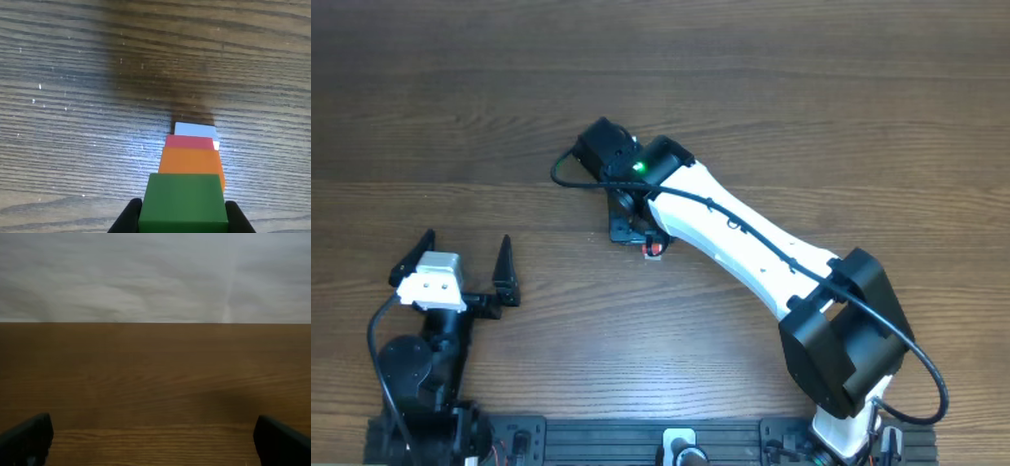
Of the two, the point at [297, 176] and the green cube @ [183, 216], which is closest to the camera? The green cube @ [183, 216]
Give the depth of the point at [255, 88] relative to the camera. Roughly 164 mm
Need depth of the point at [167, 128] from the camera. Roughly 178 mm
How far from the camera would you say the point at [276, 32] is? Roughly 154 mm
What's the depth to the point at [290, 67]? Roughly 159 mm
